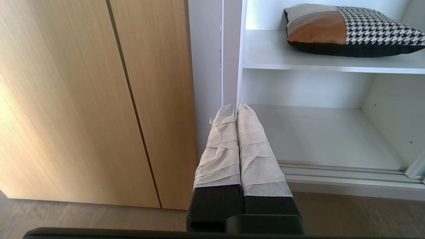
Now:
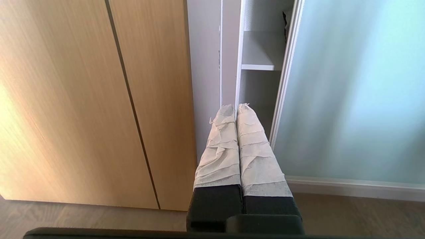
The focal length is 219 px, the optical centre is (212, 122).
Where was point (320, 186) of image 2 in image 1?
[322, 185]
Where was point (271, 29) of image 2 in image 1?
[273, 27]
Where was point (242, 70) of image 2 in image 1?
[244, 69]
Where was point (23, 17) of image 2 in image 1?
[24, 16]
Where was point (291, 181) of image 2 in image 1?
[293, 180]
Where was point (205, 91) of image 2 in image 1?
[206, 90]
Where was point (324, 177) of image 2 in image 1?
[326, 176]
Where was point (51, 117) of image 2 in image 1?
[53, 116]
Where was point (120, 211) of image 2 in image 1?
[122, 210]
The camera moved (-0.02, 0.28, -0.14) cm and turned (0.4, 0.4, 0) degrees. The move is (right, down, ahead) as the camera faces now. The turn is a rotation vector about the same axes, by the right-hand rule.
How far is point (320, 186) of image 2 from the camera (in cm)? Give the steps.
In image 1: (322, 185)
Lens distortion: small
With the camera's turn undone = (322, 185) rotated by (-0.4, -0.4, 0) degrees = (320, 186)
Parallax in x = 320 − 320 = 0 px, too small to triangulate
Depth ≈ 95.5 cm
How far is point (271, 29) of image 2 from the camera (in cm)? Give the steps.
In image 1: (273, 27)
Lens distortion: small
With the camera's turn undone = (273, 27) rotated by (-0.4, -0.4, 0) degrees = (271, 29)
Parallax in x = 271 − 271 = 0 px, too small to triangulate
Depth ≈ 112.8 cm
